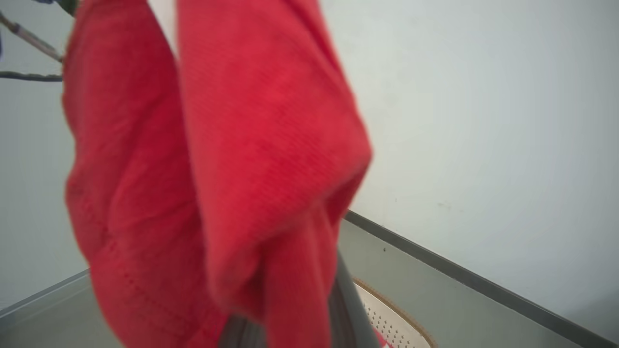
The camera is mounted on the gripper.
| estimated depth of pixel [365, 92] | 65.9 centimeters. |
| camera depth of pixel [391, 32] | 54.3 centimeters. |
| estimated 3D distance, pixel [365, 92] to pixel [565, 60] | 40.4 centimeters. |
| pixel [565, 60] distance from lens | 35.3 centimeters. |
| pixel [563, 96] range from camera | 37.1 centimeters. |
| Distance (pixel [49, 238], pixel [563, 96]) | 111.2 centimeters. |
